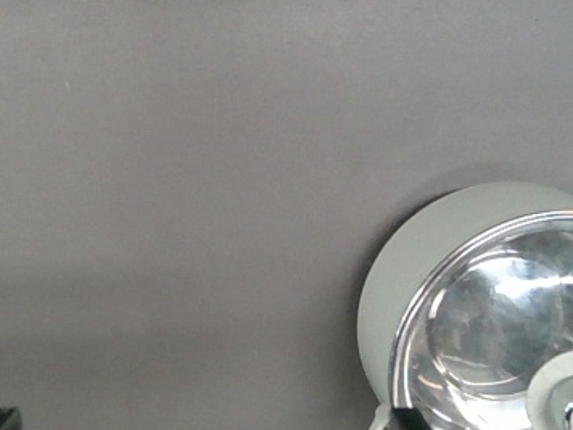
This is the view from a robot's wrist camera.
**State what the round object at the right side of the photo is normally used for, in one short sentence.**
It is a pot, normally used for cooking food.

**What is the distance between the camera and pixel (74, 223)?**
54.0 cm or so.

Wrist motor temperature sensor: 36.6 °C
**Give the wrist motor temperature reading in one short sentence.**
The wrist motor temperature is 36.6 °C.

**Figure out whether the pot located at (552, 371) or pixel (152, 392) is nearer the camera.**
It looks like the pot located at (552, 371) is nearer.

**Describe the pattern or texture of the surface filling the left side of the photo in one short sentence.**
It is a plain grey surface with no bold pattern.

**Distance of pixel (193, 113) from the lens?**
Approximately 53.1 cm.

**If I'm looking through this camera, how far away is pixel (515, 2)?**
That's 53.6 cm.

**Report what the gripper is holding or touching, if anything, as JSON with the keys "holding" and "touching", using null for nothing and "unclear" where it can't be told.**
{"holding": null, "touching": "unclear"}

